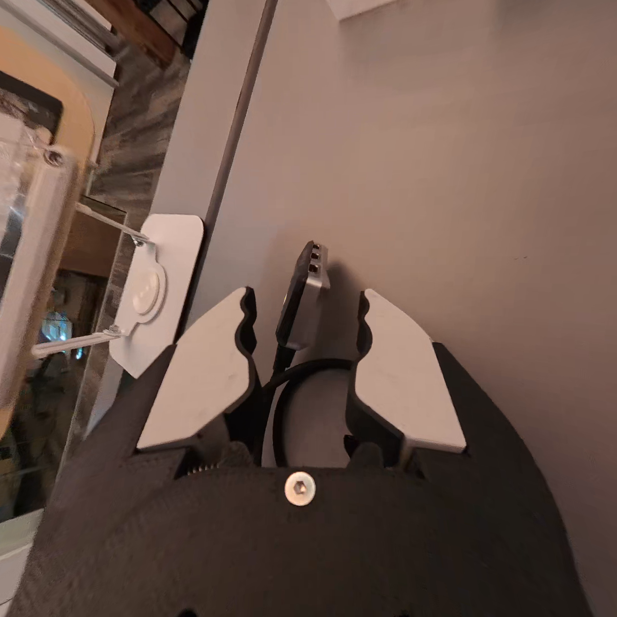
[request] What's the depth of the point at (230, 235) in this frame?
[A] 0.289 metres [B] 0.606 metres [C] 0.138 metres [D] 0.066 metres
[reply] [A]
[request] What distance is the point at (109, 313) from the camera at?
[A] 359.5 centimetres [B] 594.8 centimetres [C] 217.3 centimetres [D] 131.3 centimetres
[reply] [C]
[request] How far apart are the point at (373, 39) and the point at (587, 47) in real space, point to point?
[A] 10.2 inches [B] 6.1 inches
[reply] [B]
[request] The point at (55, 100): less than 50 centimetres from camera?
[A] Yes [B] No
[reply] [A]
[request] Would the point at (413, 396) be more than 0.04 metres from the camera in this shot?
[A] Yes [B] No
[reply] [A]
